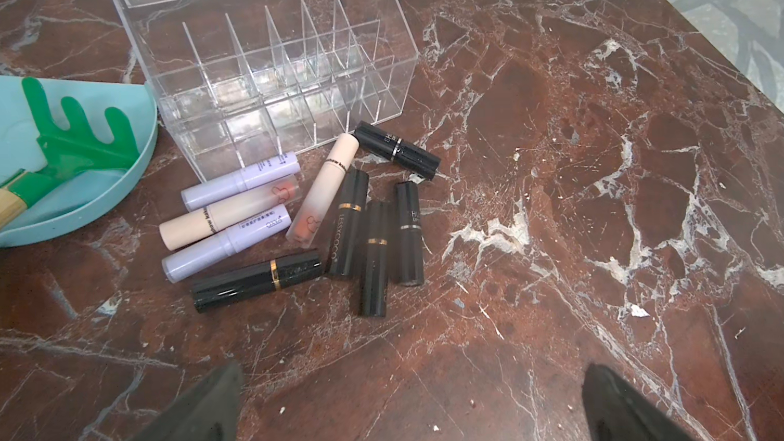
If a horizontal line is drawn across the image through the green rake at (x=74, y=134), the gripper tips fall below it.
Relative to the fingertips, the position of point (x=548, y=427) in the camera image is lower.
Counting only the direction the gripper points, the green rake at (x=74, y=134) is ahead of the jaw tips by 16.9 cm.
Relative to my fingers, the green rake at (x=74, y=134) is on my left.
